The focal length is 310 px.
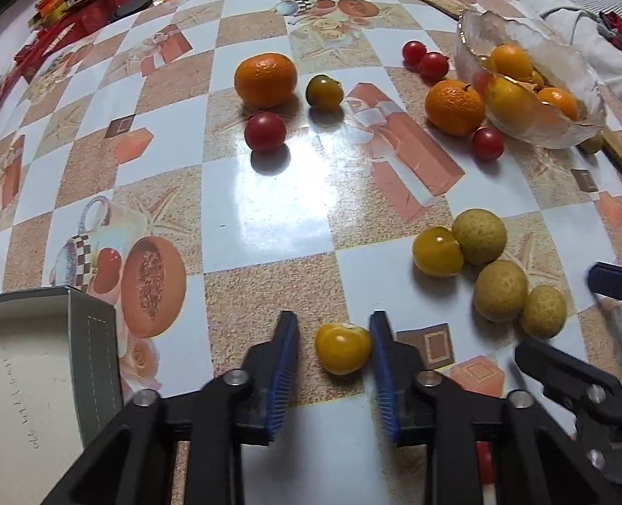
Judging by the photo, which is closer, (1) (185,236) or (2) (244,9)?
(1) (185,236)

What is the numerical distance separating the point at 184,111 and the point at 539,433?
0.794 feet

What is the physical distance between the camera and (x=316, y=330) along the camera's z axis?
12.9 centimetres

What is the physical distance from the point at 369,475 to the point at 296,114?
19.7 centimetres

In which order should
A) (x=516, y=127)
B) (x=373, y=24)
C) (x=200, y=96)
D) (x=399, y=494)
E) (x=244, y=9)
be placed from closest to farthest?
(x=399, y=494)
(x=516, y=127)
(x=200, y=96)
(x=373, y=24)
(x=244, y=9)

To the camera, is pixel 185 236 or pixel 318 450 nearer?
pixel 318 450

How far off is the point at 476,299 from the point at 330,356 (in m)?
0.068

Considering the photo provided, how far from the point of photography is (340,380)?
12.1cm

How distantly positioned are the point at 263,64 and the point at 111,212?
12.6cm

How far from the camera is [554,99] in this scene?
0.457ft

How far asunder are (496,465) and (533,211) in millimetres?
146

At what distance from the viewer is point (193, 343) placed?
12.9cm

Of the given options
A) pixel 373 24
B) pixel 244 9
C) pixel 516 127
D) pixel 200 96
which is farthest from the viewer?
pixel 244 9

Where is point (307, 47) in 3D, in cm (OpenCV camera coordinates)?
(-0.6, -16.2, 20.3)

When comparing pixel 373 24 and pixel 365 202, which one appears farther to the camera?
pixel 373 24

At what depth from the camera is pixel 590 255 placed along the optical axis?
131 mm

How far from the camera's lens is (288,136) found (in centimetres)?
16.8

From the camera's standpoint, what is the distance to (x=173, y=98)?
19.0 cm

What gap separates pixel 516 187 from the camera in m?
0.150

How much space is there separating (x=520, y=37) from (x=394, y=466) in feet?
1.013

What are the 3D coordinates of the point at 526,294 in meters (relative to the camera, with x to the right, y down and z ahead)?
(0.093, 0.019, 0.108)

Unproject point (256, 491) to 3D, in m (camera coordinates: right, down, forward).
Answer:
(-0.026, 0.106, 0.103)

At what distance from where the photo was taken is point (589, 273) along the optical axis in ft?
0.417
